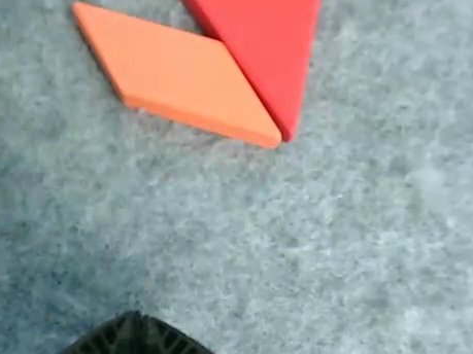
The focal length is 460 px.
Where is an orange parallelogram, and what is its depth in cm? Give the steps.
Pixel: (177, 74)
Edge pixels: (164, 116), (189, 32)
Apparent size = √((189 - 164)² + (116 - 32)²) = 88 px
True size ≈ 2.6 cm
Depth = focal length × true size / apparent size = 460 × 2.6 / 88 = 13.6 cm
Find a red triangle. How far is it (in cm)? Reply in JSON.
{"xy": [267, 28], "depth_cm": 14.1}
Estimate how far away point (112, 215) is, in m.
0.140
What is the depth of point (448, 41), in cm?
15.0
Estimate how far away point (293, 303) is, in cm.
13.7
